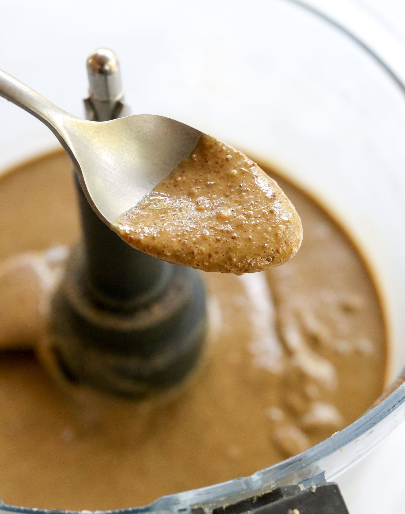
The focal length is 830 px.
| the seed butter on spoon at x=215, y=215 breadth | 3.0 centimeters |
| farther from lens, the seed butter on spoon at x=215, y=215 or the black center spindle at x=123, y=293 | the black center spindle |
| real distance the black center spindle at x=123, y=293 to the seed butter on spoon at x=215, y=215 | 6.9 centimeters |
